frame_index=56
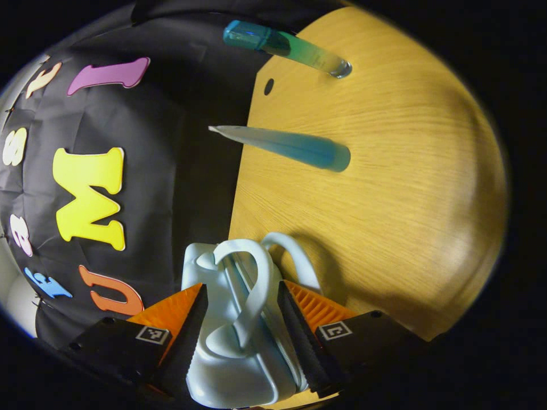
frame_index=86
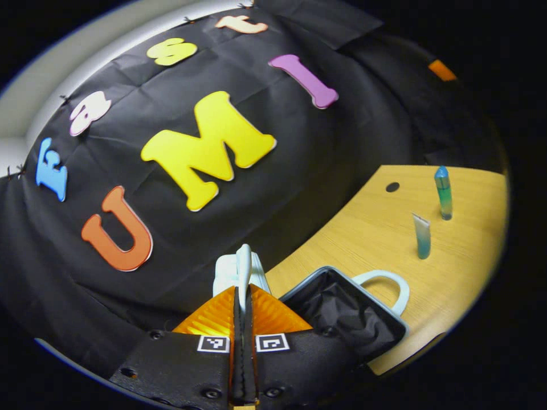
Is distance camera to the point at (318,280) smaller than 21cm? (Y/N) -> N
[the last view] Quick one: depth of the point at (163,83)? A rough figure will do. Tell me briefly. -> Around 40cm.
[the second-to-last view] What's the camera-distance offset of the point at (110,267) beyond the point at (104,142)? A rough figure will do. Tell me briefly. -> Estimated 8cm.
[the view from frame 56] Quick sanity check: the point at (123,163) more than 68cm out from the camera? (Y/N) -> N
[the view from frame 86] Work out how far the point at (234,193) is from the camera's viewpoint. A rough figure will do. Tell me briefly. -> Roughly 51cm from the viewpoint.
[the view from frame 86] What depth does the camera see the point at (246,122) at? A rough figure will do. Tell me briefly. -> About 49cm.
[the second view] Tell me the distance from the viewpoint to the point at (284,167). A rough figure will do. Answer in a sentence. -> It's about 54cm away.
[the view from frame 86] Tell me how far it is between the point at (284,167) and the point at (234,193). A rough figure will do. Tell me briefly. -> Approximately 17cm.
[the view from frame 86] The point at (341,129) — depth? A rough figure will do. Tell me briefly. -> About 57cm from the camera.
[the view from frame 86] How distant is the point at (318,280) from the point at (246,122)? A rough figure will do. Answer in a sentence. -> I get 52cm.
